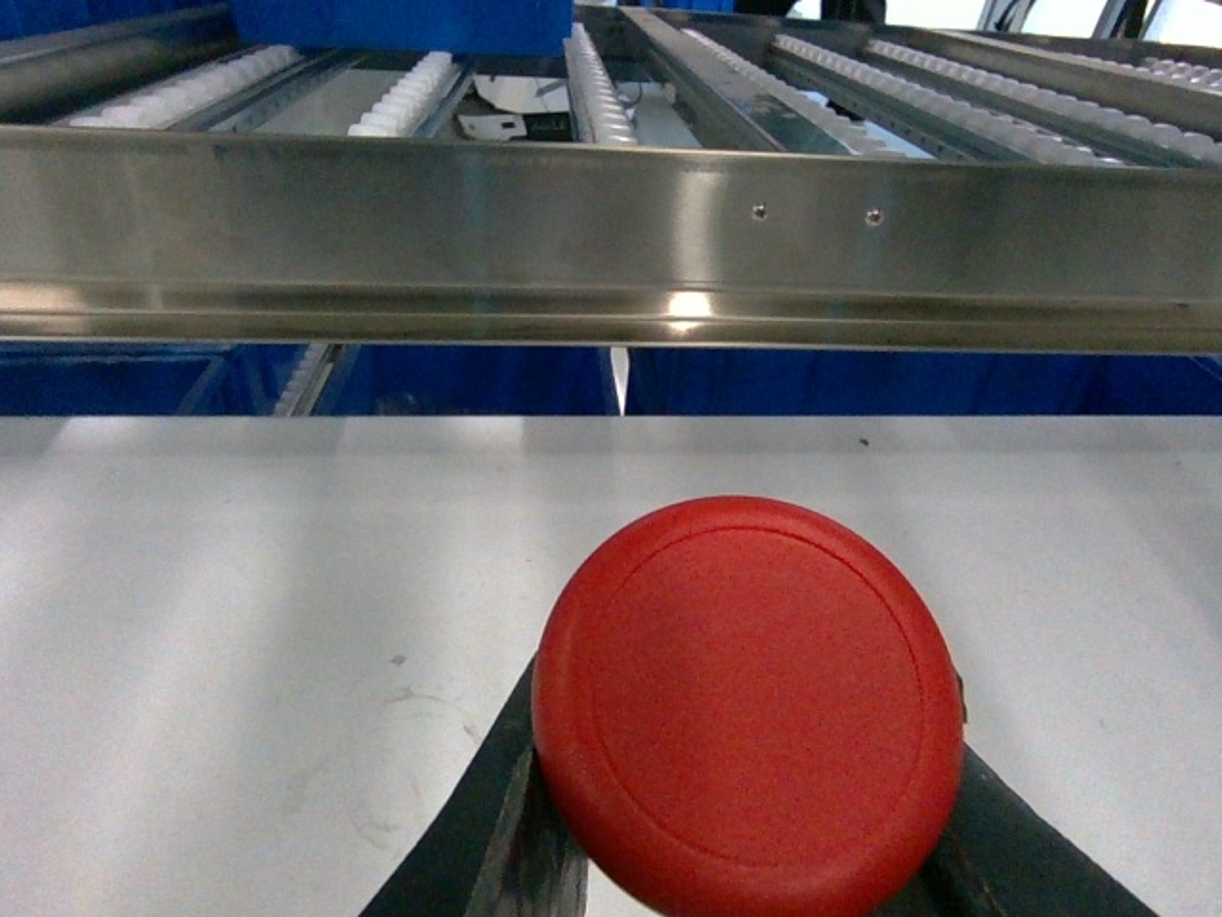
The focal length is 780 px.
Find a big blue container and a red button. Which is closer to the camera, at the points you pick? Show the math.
Big blue container: pixel (464, 27), depth ≈ 75.2 cm
Red button: pixel (749, 711), depth ≈ 6.6 cm
Comparison: 6.6 < 75.2
Closer: red button
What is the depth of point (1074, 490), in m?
0.464
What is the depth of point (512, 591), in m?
0.377
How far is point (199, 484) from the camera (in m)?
0.414
